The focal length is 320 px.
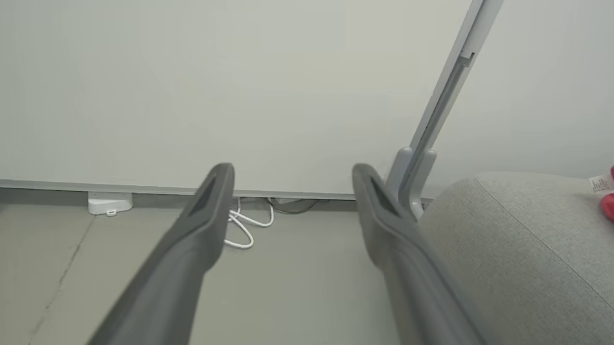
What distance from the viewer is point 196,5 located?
53.1cm

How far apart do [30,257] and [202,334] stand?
0.37 meters

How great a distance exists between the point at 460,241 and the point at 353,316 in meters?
0.27

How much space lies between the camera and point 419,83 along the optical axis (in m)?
0.72

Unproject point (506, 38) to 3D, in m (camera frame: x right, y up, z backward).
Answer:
(0.455, 0.306, -0.699)

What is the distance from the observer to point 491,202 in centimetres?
49.8

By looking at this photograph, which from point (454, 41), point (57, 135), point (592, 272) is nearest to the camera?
point (592, 272)

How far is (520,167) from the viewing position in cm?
96.4

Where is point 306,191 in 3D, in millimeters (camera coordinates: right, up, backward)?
(-2, -49, -834)

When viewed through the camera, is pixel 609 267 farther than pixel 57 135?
No

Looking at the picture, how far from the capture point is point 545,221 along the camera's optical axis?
1.446 ft

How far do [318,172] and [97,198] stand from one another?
20.44 inches

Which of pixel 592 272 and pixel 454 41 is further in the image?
pixel 454 41

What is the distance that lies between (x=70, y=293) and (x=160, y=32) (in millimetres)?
491

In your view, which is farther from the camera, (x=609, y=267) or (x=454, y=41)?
(x=454, y=41)

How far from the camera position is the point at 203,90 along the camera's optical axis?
62.0cm

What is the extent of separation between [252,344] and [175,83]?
499 mm

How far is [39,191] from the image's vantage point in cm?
73.0

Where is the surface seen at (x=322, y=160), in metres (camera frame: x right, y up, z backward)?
(0.040, 0.031, -0.788)

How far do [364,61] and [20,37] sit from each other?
0.63 metres

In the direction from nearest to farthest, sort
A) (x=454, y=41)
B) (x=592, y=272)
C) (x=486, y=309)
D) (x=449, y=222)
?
(x=592, y=272)
(x=486, y=309)
(x=449, y=222)
(x=454, y=41)

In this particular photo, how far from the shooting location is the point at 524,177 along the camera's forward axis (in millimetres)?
552

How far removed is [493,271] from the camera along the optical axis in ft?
1.48
